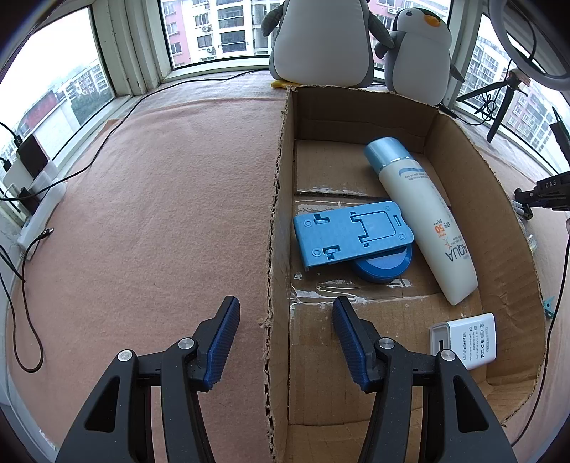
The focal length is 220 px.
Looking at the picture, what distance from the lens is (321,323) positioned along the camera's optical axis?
0.123m

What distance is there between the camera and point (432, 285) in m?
0.130

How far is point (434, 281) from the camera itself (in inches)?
5.16

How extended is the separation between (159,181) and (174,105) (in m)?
0.201

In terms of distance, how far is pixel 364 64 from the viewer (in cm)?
25.1

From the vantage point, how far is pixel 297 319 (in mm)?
123

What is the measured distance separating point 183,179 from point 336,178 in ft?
0.467

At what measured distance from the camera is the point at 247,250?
6.01 inches

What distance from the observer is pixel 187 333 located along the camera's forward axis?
12.4 cm

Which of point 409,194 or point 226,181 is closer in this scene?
point 409,194

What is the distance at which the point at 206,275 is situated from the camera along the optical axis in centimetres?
14.3

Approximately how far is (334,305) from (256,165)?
14.5 cm

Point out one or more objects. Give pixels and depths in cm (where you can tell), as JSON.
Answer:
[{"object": "white AC adapter", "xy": [466, 338]}, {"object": "light blue cap", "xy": [388, 154], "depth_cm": 15.2}, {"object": "blue folding phone stand", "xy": [351, 235], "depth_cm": 13.3}]

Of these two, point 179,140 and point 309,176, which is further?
point 179,140

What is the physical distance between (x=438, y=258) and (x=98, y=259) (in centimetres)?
27.6

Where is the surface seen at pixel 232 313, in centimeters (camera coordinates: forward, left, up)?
(11.2, 2.9, -3.8)

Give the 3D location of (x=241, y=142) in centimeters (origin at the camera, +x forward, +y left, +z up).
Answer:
(21.6, 4.9, 10.8)

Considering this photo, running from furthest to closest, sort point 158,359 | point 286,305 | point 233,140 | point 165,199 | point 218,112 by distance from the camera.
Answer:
point 218,112, point 233,140, point 165,199, point 286,305, point 158,359
